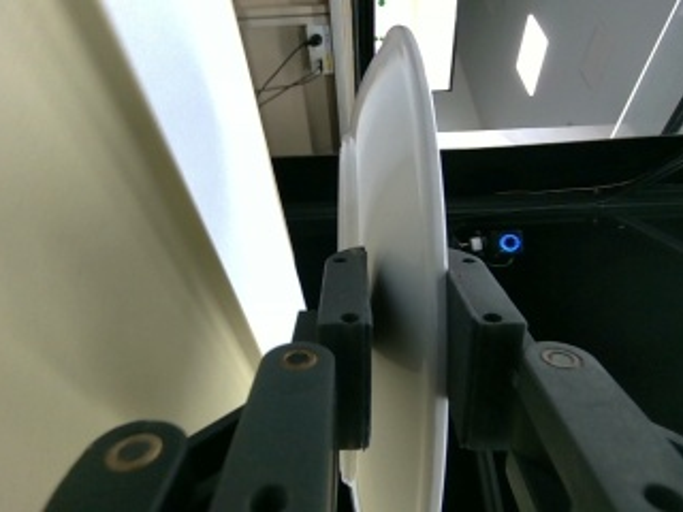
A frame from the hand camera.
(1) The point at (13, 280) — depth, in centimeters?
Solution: 12.4
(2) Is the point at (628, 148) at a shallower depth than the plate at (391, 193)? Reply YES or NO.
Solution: NO
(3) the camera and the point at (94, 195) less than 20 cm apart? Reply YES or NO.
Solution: YES
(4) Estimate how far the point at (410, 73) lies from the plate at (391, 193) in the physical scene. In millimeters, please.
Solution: 30
